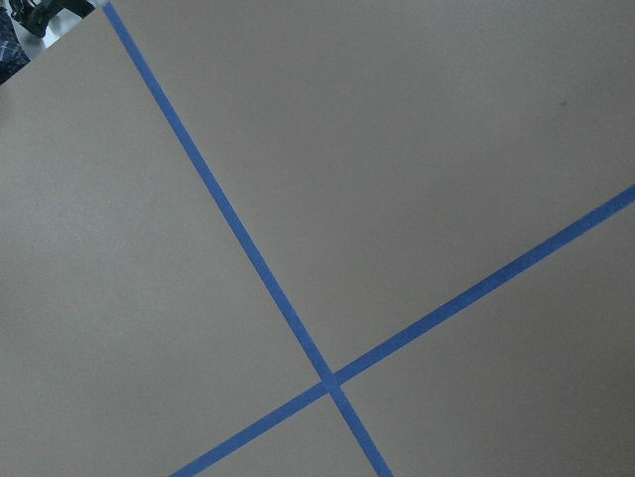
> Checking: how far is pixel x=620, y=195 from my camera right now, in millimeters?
327 mm
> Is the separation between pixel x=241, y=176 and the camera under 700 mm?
Yes
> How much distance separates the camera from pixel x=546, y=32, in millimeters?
348 mm
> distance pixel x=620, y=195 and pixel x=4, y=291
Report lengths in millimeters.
522 mm
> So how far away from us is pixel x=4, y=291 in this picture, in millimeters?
427 mm
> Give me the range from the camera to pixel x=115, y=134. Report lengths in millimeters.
418 mm
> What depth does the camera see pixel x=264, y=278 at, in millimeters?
376 mm
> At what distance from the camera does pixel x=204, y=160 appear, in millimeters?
397 mm
